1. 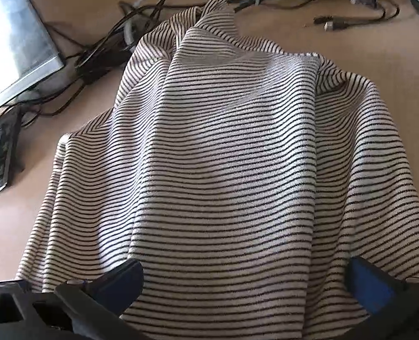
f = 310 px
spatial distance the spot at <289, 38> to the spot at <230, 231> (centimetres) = 24.1
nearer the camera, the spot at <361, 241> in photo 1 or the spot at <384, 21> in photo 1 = spot at <361, 241> in photo 1
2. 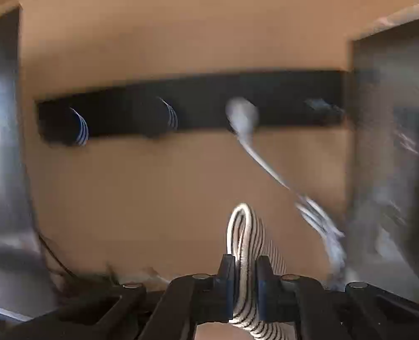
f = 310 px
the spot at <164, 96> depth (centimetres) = 42.6
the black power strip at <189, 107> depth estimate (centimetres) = 42.5
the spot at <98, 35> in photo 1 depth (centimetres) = 47.2
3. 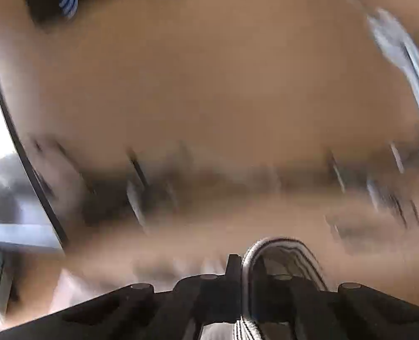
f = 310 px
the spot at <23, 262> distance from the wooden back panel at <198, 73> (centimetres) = 39.0
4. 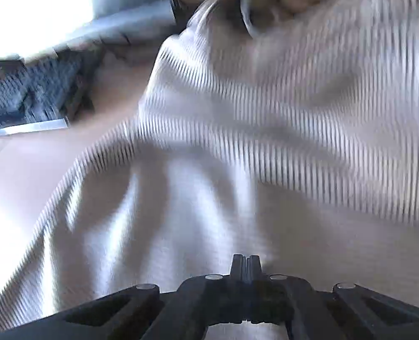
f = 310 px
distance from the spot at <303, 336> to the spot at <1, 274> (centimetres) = 27.7
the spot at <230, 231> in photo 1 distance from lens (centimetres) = 14.7
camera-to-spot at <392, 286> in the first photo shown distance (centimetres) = 8.4
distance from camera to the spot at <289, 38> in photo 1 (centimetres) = 30.3
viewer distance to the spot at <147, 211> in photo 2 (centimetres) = 49.5
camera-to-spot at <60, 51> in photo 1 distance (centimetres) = 27.9
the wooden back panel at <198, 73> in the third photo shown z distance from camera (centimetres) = 35.6
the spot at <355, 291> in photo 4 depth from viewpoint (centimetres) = 7.8
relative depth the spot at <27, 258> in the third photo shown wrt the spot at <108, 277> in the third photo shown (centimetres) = 8.8
